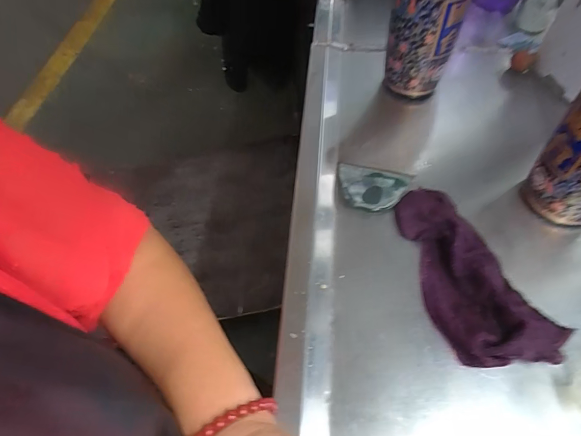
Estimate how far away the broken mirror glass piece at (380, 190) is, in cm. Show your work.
Opposite edges: (337, 176), (409, 189)
Real size ~ 8.0 cm
Apparent size = sqrt((409 - 337)**2 + (189 - 176)**2) = 73 px
Focal length ~ 380 px
Distance = focal length * real size / apparent size = 380 * 8.0 / 73 = 41.6 cm
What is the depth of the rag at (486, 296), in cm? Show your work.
Opposite edges: (403, 196), (559, 363)
Real size ~ 20.9 cm
Apparent size = sqrt((559 - 403)**2 + (363 - 196)**2) = 229 px
Distance = focal length * real size / apparent size = 380 * 20.9 / 229 = 34.7 cm
